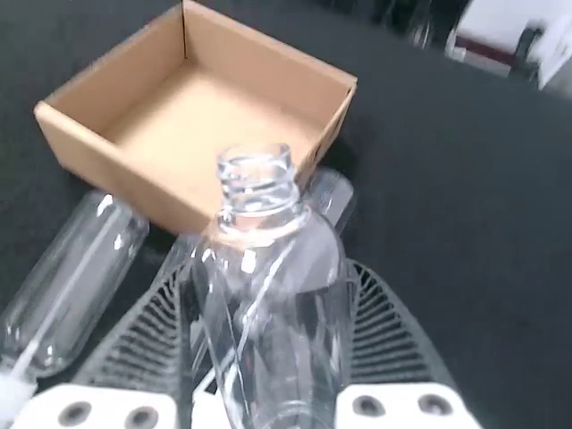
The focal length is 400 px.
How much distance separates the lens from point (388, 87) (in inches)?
14.88

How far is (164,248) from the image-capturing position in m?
0.264

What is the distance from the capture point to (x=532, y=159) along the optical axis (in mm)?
346

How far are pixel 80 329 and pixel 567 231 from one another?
339 mm

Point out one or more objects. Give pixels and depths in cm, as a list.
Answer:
- bottle (268, 269): 10.0 cm

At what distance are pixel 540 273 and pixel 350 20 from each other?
0.305 m

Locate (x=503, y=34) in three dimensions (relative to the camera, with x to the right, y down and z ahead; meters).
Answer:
(0.871, -0.692, 1.593)

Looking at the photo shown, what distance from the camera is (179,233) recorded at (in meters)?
0.262

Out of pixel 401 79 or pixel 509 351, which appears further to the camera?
pixel 401 79

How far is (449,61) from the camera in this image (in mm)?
410

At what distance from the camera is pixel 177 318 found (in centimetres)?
10.0

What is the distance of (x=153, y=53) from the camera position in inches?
12.80

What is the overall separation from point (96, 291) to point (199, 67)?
0.223m

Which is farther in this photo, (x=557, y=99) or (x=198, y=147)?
(x=557, y=99)

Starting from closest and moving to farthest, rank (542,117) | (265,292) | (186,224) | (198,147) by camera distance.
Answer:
(265,292) → (186,224) → (198,147) → (542,117)

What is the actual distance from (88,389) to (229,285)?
3.7cm

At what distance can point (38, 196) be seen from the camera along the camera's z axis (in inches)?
10.78

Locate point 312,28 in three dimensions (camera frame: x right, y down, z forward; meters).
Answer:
(0.032, -0.187, 0.416)
